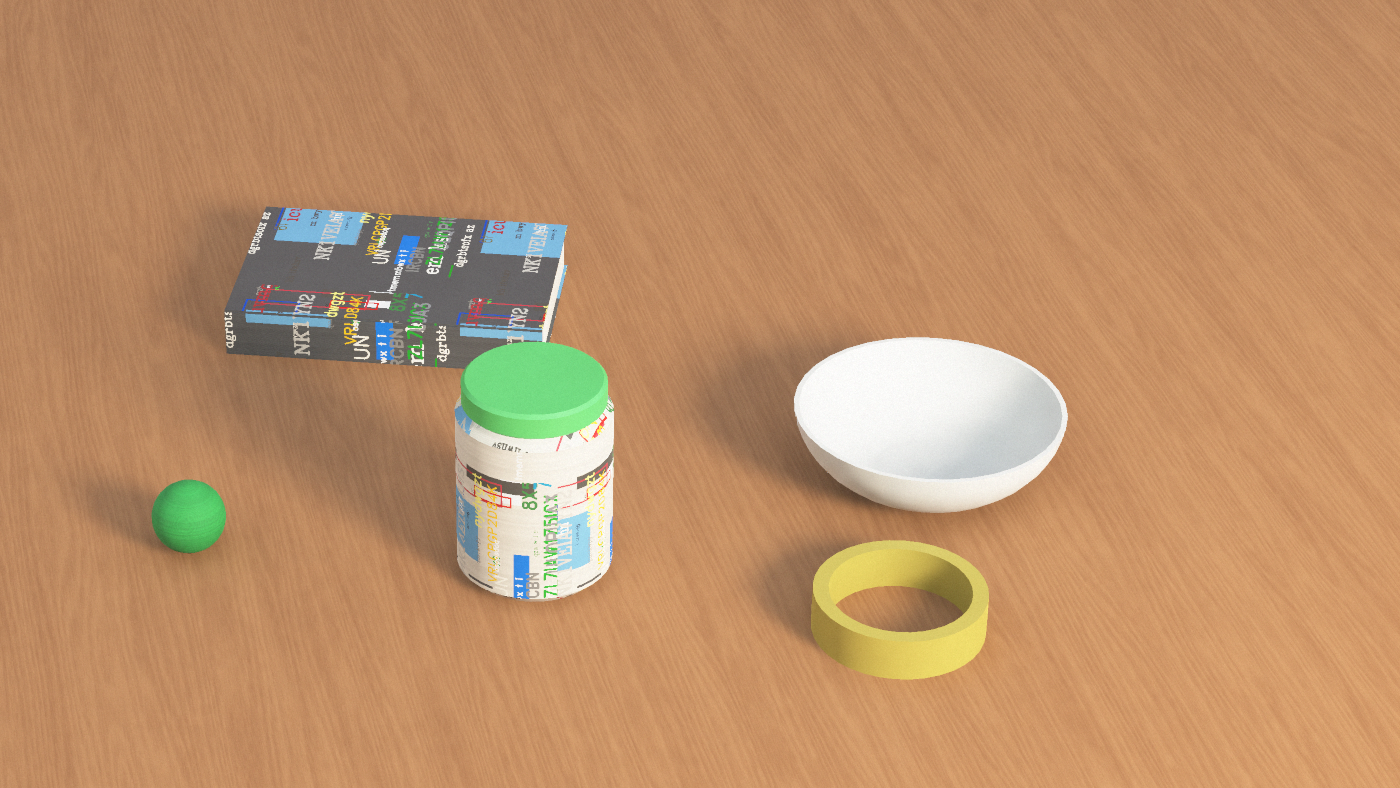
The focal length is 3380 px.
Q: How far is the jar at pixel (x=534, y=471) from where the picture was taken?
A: 1.75 m
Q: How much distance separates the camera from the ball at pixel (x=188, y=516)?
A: 1.81 m
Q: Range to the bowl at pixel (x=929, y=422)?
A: 1.95 m
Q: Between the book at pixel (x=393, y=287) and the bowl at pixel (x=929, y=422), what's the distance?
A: 0.33 m
